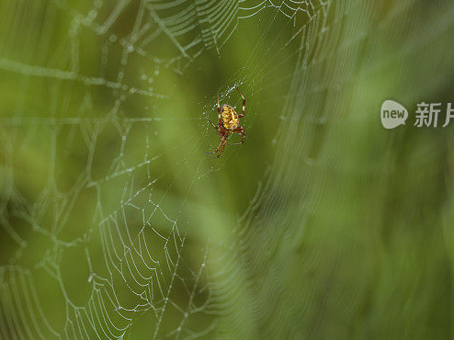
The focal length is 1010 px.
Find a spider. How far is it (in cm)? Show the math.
Pixel: (228, 124)
Opposite edges: (219, 157), (237, 88)
Apparent span = sqrt((237 - 219)**2 + (157 - 88)**2) = 71 px
True span ~ 2.1 cm
Distance from the camera = focal length * true span / apparent span = 1010 * 2.1 / 71 = 29.9 cm
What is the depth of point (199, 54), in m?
0.29
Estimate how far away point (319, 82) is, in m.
0.32
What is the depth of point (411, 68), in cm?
31.2
